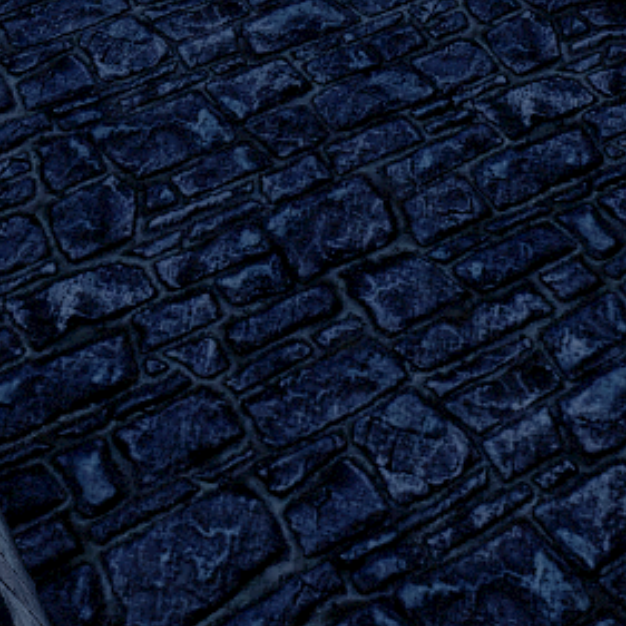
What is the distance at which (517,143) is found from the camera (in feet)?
17.7

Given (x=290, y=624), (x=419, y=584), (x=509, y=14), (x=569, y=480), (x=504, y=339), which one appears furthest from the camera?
(x=509, y=14)

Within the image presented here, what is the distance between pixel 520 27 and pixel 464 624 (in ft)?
14.7

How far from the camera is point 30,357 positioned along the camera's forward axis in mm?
3808

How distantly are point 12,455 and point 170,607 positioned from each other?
1155 mm

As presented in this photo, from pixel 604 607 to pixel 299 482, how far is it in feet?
5.25

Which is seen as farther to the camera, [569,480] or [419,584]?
[569,480]

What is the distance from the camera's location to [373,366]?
4.20 metres

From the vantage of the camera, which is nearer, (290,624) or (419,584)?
(290,624)

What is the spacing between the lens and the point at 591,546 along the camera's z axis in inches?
151

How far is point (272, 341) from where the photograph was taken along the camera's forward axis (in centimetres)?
417

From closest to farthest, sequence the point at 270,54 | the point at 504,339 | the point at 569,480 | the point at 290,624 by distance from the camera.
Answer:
1. the point at 290,624
2. the point at 569,480
3. the point at 504,339
4. the point at 270,54

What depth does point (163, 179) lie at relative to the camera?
4701mm

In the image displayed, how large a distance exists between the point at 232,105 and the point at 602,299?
8.79 feet

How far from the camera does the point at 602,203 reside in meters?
5.22

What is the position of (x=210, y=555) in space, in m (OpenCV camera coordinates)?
(-0.51, 1.21, 3.39)

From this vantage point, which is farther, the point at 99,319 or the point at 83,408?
the point at 99,319

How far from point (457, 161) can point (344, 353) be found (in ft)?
5.68

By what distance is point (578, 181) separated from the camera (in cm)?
529

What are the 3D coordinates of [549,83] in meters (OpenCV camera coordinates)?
(1.58, -1.55, 5.79)

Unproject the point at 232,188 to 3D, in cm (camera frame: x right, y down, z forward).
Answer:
(-55, -78, 476)

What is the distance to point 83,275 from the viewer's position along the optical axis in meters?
4.18

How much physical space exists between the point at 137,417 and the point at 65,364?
525 mm
